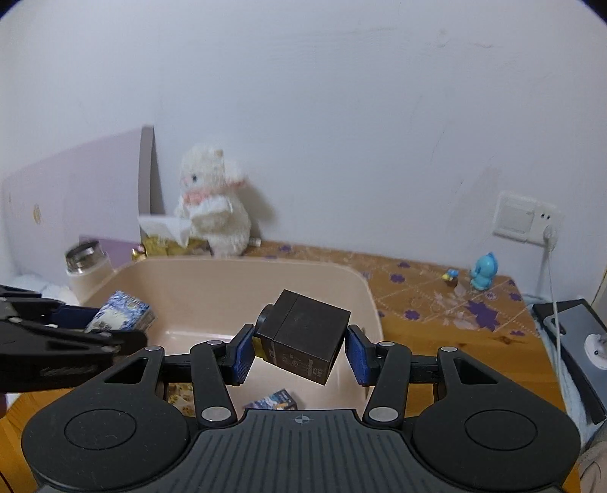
> If the arm drove the camera straight at either of the blue figurine or the tissue pack at the same speed, which would leave more time to stop before impact?
A) the tissue pack
B) the blue figurine
B
> Putting the tissue pack and the blue figurine in a lunchbox without changing their sideways order in the image, on which side does the blue figurine end up: left or right?
A) left
B) right
B
> Is it correct to say that the blue figurine sits nearer to the camera than the tissue pack?
A) yes
B) no
B
> If this photo were mirrored left-to-right, would the blue figurine then appear to the left of the tissue pack?
A) yes
B) no
A
